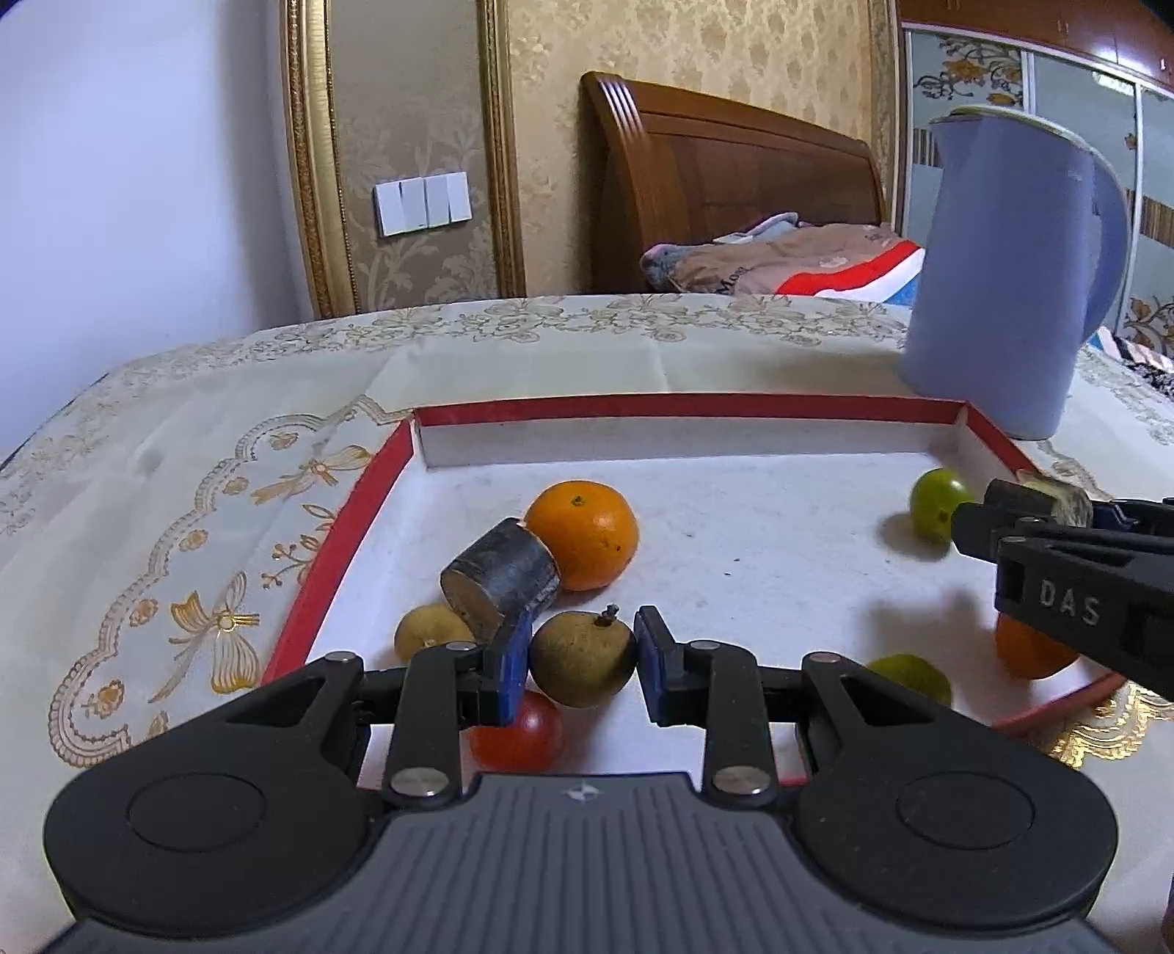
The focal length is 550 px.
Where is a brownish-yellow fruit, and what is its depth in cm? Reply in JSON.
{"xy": [580, 654], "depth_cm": 13.4}
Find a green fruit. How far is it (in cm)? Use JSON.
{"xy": [939, 492], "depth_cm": 20.4}
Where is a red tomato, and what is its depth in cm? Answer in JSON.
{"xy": [527, 746], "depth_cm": 13.4}
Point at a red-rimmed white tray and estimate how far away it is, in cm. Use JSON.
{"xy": [776, 541], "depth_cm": 22.6}
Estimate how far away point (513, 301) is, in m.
0.536
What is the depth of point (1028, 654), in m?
0.144
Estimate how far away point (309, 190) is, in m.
0.650
